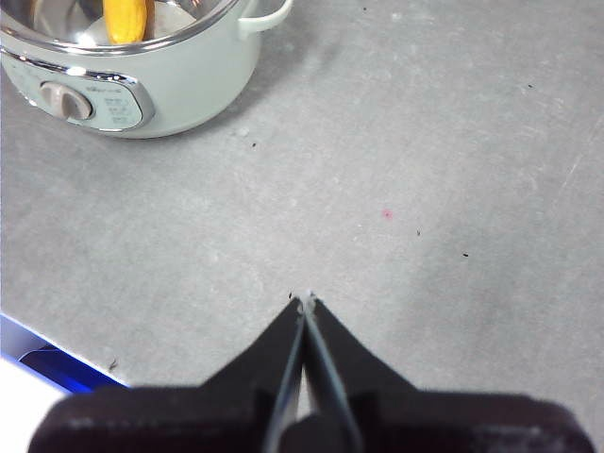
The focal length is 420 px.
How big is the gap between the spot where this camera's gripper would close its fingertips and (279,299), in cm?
27.4

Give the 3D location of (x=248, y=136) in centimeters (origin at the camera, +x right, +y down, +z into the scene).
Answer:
(-6.5, -9.5, 45.5)

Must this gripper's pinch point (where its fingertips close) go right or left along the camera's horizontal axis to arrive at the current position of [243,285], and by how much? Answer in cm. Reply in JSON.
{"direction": "left", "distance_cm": 6.2}

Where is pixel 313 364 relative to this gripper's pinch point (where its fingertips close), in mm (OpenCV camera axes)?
(1, 9, -27)

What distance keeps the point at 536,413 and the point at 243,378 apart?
0.163 ft

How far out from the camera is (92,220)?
40.5 cm

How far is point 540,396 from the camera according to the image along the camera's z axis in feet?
1.323

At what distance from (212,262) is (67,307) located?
129 mm

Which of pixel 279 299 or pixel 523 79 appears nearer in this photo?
pixel 279 299

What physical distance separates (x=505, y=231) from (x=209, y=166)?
0.319 meters

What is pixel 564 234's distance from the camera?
1.523 feet

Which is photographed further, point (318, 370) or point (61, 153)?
point (61, 153)

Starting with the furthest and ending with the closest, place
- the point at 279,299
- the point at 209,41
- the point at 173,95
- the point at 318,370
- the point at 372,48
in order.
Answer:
the point at 372,48 > the point at 279,299 > the point at 173,95 > the point at 209,41 > the point at 318,370

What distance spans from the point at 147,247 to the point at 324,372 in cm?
34.8

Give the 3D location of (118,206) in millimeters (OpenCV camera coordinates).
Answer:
(-185, -18, 413)

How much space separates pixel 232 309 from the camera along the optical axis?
0.395 meters

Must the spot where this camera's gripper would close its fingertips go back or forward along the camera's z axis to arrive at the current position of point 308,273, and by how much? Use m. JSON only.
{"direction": "forward", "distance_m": 0.281}

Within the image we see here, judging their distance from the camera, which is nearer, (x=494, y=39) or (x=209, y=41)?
(x=209, y=41)

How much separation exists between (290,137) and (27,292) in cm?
28.8

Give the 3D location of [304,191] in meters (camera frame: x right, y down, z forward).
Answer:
(-0.005, -0.036, 0.443)

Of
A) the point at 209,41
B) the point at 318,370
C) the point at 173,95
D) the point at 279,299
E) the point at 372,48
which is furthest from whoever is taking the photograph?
the point at 372,48

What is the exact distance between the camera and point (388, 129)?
48.1cm

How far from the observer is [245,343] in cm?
38.7

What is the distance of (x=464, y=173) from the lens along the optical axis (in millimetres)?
474

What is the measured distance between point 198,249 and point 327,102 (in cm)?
21.9

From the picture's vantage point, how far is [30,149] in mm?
419

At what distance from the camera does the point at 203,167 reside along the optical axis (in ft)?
1.435
